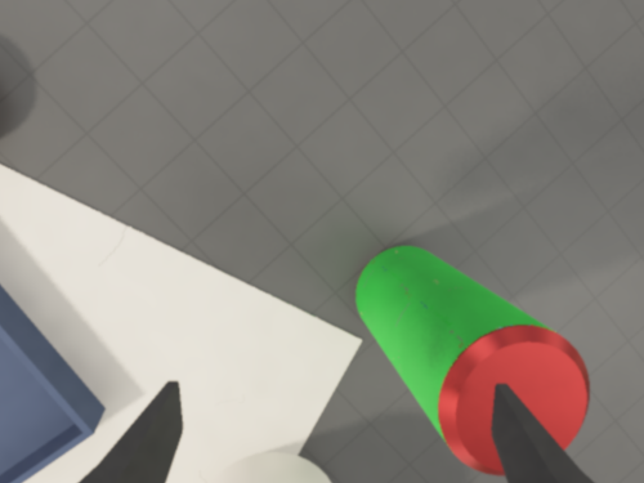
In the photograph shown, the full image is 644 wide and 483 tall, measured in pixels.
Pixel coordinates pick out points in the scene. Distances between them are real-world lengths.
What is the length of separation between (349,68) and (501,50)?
0.083 metres

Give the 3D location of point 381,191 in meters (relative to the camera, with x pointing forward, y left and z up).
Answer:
(0.299, -0.032, 0.027)

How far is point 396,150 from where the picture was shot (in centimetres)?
29.6

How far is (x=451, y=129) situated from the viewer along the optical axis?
11.74 inches

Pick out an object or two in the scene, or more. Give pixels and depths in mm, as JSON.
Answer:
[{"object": "can", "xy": [469, 352], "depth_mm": 179}]

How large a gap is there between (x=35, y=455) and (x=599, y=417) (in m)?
0.323

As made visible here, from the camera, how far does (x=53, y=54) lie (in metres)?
0.261

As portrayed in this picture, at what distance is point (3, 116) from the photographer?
0.263 m

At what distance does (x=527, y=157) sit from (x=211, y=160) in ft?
0.564

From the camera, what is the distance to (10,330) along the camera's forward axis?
261 millimetres

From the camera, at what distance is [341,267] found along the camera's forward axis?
30.4cm

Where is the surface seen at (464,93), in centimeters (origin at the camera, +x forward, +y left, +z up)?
(29.5, -7.6, 7.9)

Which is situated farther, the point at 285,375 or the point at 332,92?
the point at 285,375

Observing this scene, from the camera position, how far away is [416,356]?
20.6 cm

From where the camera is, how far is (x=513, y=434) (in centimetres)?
14.7
